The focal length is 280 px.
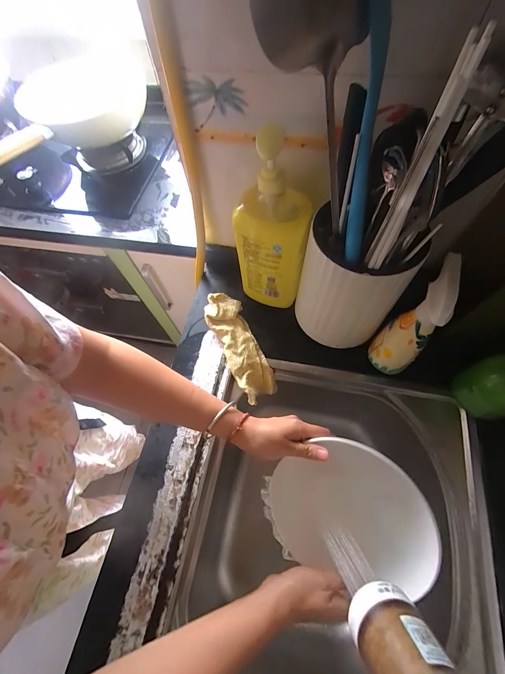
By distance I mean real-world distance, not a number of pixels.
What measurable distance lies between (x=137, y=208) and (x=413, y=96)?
603mm

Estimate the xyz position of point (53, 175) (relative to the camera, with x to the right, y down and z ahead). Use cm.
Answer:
(-54.4, -43.9, 76.5)

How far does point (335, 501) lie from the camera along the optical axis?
0.35m

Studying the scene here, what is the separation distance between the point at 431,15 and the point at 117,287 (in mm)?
898

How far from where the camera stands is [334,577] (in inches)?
12.87

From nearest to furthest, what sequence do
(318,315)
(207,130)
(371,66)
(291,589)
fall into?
1. (371,66)
2. (291,589)
3. (207,130)
4. (318,315)

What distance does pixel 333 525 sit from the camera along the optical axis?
13.85 inches

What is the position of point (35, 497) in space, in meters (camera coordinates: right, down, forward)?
(-0.181, 0.134, 0.234)

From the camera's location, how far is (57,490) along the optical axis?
10.55 inches

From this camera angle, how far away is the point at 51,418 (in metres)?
0.26

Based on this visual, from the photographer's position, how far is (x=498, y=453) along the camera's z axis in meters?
0.40

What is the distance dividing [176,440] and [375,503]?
29.3 centimetres

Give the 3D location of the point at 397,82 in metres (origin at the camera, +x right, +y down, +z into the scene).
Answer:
(0.151, -0.265, 0.292)

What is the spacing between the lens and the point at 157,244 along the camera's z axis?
644 millimetres

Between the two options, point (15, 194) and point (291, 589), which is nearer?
point (291, 589)

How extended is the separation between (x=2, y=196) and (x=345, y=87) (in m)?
0.93

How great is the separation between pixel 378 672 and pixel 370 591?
45 millimetres

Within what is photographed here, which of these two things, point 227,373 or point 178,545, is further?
point 227,373

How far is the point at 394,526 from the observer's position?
31.0cm

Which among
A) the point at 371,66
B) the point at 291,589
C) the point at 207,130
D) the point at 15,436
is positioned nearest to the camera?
the point at 15,436

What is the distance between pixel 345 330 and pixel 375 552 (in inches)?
11.43

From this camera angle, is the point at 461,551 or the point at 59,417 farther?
the point at 461,551

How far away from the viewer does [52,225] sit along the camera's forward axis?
2.316 ft
